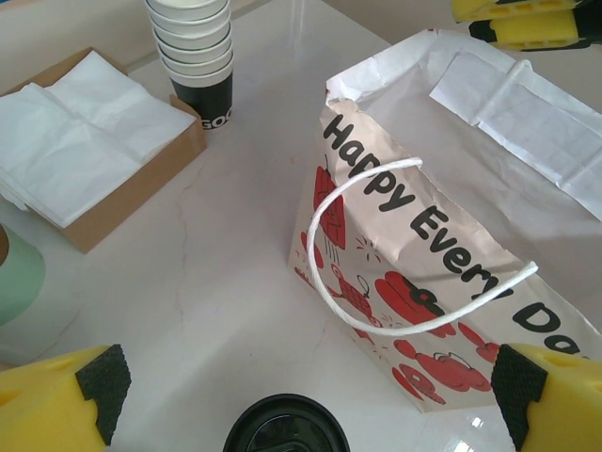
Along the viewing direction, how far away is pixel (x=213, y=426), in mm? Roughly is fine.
350 mm
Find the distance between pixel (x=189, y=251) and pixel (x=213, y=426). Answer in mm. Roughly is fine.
187 mm
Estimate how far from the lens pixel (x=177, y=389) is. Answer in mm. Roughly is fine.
362 mm
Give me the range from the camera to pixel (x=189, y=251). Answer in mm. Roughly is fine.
433 mm
